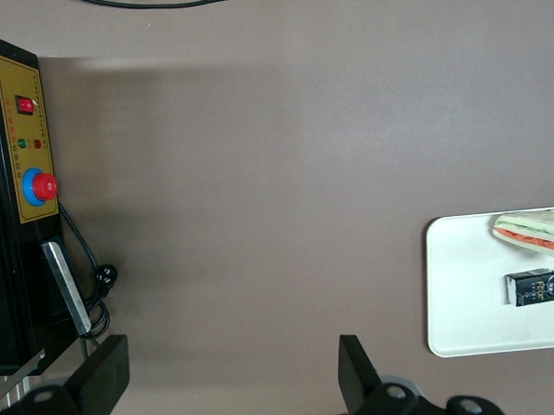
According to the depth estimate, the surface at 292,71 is fifty-five centimetres from the camera.
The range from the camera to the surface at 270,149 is fifty-seven centimetres.
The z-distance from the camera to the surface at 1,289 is forty-two centimetres.
